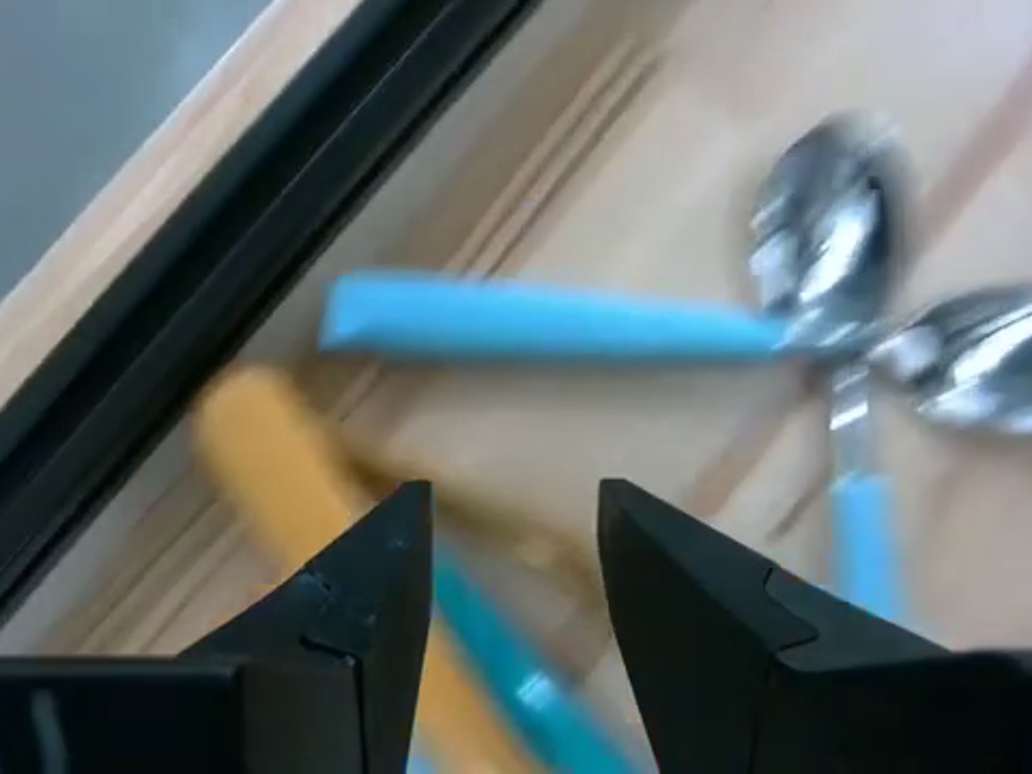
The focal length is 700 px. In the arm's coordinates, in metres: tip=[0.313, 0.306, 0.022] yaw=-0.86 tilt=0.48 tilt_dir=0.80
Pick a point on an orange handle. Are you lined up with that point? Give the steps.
Orange handle: pixel (278, 450)
Where the gripper would land: (516, 507)
Gap right in the image ≈ -0.043 m
Gap up in the image ≈ 0.011 m
Image right, in the arm's axes = (cos(yaw), sin(yaw)) = (cos(-0.86), sin(-0.86)) = (0.652, -0.758)
Image up, in the arm's axes = (-sin(yaw), cos(yaw)) = (0.758, 0.652)
Move = gap right × image right + gap up × image up = -0.043 × (0.652, -0.758) + 0.011 × (0.758, 0.652) = (-0.020, 0.040) m
Goal = tip + move = (0.313, 0.306) + (-0.020, 0.040) = (0.293, 0.346) m
Length of the move = √((-0.020)² + 0.040²) = 0.045 m
Lined up (within 0.02 m)? 0.045 ≥ 0.02, so no
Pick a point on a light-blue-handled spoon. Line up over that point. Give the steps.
Light-blue-handled spoon: pixel (562, 323)
Where the gripper would land: (516, 507)
Gap right in the image ≈ 0.009 m
Gap up in the image ≈ 0.035 m
Image right, in the arm's axes = (cos(yaw), sin(yaw)) = (cos(-0.86), sin(-0.86)) = (0.652, -0.758)
Image up, in the arm's axes = (-sin(yaw), cos(yaw)) = (0.758, 0.652)
Move = gap right × image right + gap up × image up = 0.009 × (0.652, -0.758) + 0.035 × (0.758, 0.652) = (0.032, 0.016) m
Goal = tip + move = (0.313, 0.306) + (0.032, 0.016) = (0.345, 0.322) m
Length of the move = √(0.032² + 0.016²) = 0.036 m
Lined up before the move (within 0.02 m)? 0.036 ≥ 0.02, so no
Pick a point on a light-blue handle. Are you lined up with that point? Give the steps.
Light-blue handle: pixel (506, 658)
Where the gripper would land: (516, 507)
Gap right in the image ≈ -0.002 m
Gap up in the image ≈ -0.029 m
Image right, in the arm's axes = (cos(yaw), sin(yaw)) = (cos(-0.86), sin(-0.86)) = (0.652, -0.758)
Image up, in the arm's axes = (-sin(yaw), cos(yaw)) = (0.758, 0.652)
Move = gap right × image right + gap up × image up = -0.002 × (0.652, -0.758) + (-0.029) × (0.758, 0.652) = (-0.023, -0.017) m
Goal = tip + move = (0.313, 0.306) + (-0.023, -0.017) = (0.290, 0.289) m
Length of the move = √((-0.023)² + (-0.017)²) = 0.029 m
Lined up (within 0.02 m)? 0.029 ≥ 0.02, so no
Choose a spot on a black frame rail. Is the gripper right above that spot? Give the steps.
Black frame rail: pixel (196, 323)
Where the gripper would land: (516, 507)
Gap right in the image ≈ -0.057 m
Gap up in the image ≈ 0.033 m
Image right, in the arm's axes = (cos(yaw), sin(yaw)) = (cos(-0.86), sin(-0.86)) = (0.652, -0.758)
Image up, in the arm's axes = (-sin(yaw), cos(yaw)) = (0.758, 0.652)
Move = gap right × image right + gap up × image up = -0.057 × (0.652, -0.758) + 0.033 × (0.758, 0.652) = (-0.012, 0.065) m
Goal = tip + move = (0.313, 0.306) + (-0.012, 0.065) = (0.301, 0.371) m
Length of the move = √((-0.012)² + 0.065²) = 0.066 m
Lined up (within 0.02 m)? 0.066 ≥ 0.02, so no
